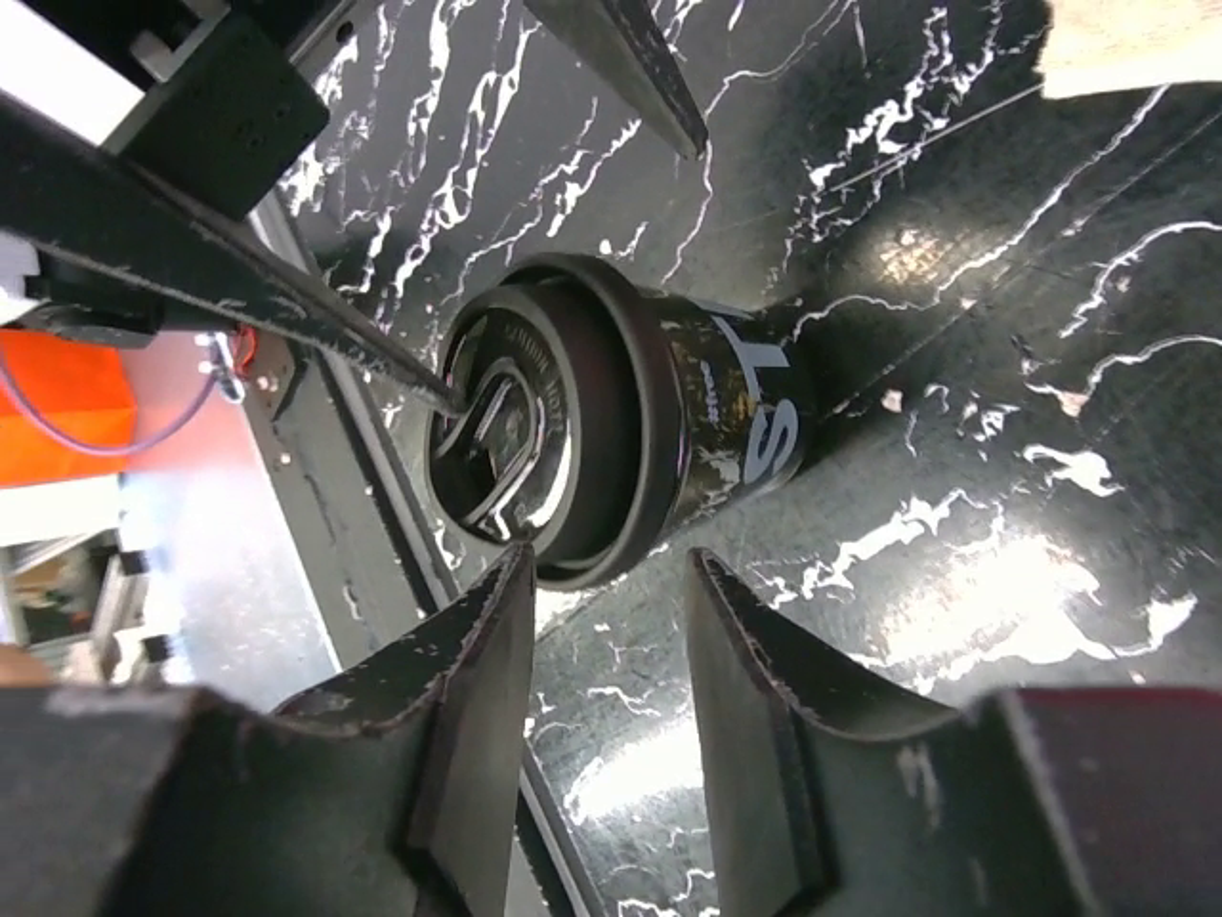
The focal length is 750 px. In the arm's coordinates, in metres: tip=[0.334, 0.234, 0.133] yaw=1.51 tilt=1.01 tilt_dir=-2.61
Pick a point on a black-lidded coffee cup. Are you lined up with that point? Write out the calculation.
Black-lidded coffee cup: pixel (634, 409)
Where the gripper would land if lowered straight down: (869, 497)
Gap right in the picture ≈ -0.012 m
Gap up in the picture ≈ 0.030 m
Picture right, in the arm's axes = (cos(yaw), sin(yaw)) = (cos(1.51), sin(1.51)) = (0.061, 0.998)
Picture up, in the arm's axes = (-sin(yaw), cos(yaw)) = (-0.998, 0.061)
Move = gap right · picture right + gap up · picture up = -0.012 · (0.061, 0.998) + 0.030 · (-0.998, 0.061) = (-0.031, -0.010) m
New position = tip + move = (0.334, 0.234) + (-0.031, -0.010) = (0.303, 0.224) m
Length of the move = √((-0.031)² + (-0.010)²) = 0.033 m
Lined up (within 0.02 m)? 0.033 ≥ 0.02, so no
